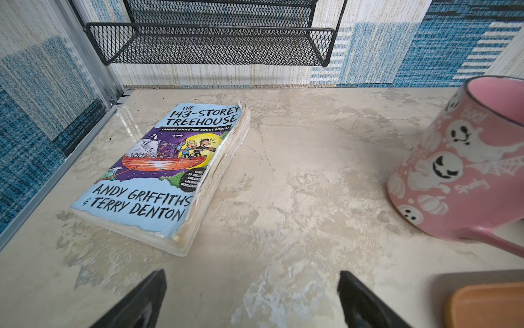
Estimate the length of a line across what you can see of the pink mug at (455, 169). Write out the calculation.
Real size ≈ 12.4 cm
Opposite edges: (455, 93), (455, 240)
Size in pixels = 240 − 93 = 147 px
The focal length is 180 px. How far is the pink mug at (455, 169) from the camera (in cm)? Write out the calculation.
Distance = focal length × real size / size in pixels = 180 × 12.4 / 147 = 15.2 cm
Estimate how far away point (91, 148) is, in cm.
26.4
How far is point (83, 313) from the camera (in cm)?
14.3
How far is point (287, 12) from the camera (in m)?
0.328
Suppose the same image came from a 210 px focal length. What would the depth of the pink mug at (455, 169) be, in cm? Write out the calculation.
Distance = focal length × real size / size in pixels = 210 × 12.4 / 147 = 17.7 cm
